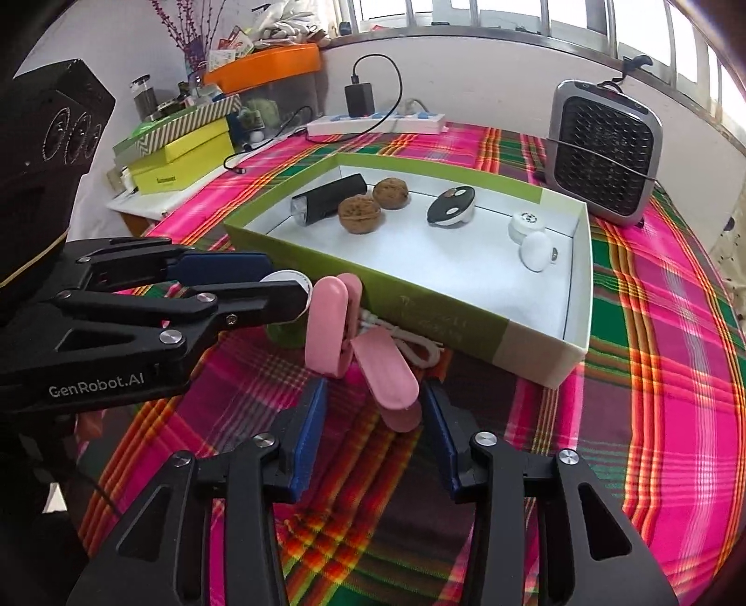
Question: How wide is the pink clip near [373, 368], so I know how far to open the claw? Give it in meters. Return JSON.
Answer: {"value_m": 0.018}

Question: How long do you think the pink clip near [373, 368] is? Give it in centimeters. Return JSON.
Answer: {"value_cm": 4.7}

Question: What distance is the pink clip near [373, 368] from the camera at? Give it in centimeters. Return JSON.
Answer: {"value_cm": 11.7}

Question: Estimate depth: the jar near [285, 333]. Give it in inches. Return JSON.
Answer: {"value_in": 6.2}

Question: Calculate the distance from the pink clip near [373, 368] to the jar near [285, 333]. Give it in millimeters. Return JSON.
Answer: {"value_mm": 64}

